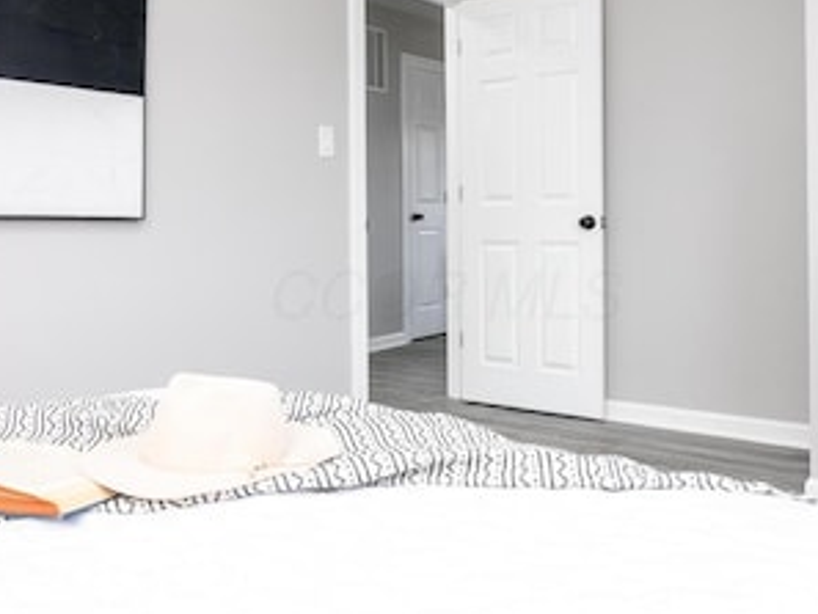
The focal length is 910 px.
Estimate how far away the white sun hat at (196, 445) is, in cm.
117.8
